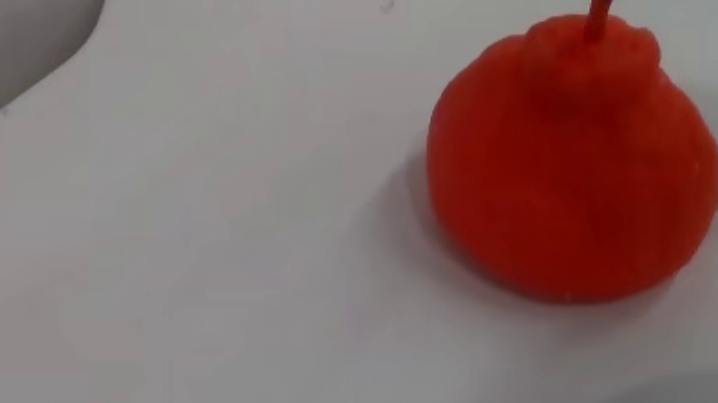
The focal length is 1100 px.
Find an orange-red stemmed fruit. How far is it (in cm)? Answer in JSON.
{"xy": [574, 163], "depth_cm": 29.2}
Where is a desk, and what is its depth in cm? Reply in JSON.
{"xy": [223, 219], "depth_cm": 33.8}
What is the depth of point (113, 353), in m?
0.303
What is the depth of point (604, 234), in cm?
29.6
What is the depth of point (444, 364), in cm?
30.1
